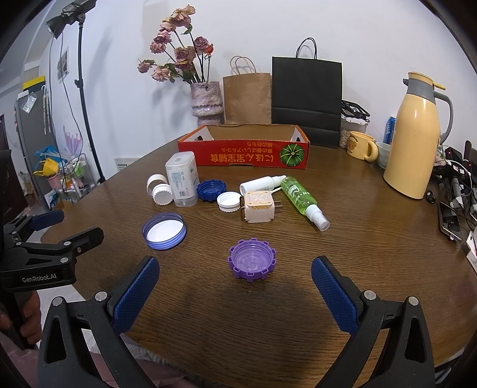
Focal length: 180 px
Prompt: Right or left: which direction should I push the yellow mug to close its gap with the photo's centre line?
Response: Left.

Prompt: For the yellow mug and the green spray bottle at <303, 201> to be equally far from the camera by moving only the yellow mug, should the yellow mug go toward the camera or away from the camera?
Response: Toward the camera.

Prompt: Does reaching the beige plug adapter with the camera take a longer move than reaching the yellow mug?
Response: No.

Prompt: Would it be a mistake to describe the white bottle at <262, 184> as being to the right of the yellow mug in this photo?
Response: Yes.

